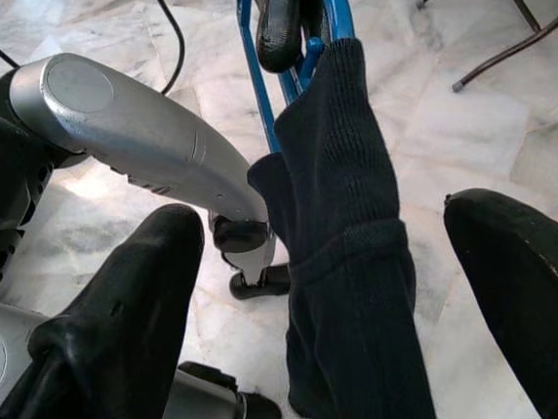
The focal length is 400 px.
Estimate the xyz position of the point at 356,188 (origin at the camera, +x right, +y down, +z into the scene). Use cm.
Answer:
(1.7, -0.5, 8.6)

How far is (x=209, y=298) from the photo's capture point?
88.8 cm

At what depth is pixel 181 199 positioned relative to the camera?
42.0 centimetres

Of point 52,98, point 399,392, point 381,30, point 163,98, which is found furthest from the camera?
point 381,30

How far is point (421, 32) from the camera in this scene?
102.5cm

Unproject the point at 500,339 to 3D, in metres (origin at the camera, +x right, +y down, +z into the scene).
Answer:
(0.048, 0.028, 0.085)

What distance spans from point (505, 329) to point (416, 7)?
1196 mm

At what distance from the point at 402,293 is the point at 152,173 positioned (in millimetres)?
316

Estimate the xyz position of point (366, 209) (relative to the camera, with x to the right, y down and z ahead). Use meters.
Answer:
(0.018, 0.000, 0.081)

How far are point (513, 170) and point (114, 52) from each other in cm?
123.3

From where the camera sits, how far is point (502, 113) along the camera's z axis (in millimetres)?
896

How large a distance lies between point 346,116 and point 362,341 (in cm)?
5.2

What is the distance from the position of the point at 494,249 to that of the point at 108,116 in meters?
0.292

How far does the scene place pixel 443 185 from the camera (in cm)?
86.7

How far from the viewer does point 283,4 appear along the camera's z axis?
0.509 feet

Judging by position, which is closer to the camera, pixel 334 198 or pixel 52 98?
pixel 334 198

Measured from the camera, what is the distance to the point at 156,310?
0.072 meters

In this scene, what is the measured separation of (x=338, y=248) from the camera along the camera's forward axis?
78 mm

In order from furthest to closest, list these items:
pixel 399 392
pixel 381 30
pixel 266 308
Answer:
pixel 381 30
pixel 266 308
pixel 399 392

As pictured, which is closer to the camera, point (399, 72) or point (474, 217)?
point (474, 217)

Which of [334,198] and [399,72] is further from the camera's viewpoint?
[399,72]

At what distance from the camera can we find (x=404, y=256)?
75 mm

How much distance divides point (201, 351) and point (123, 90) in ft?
2.166
